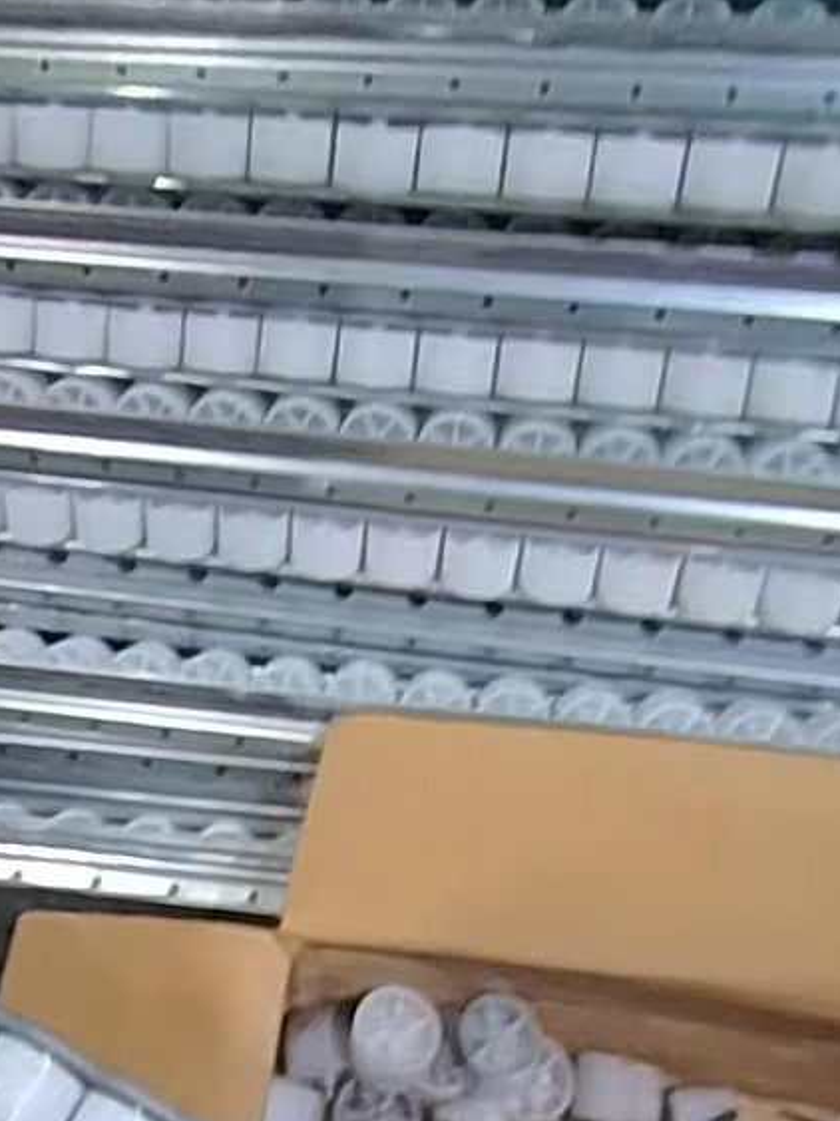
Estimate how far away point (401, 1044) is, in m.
0.460
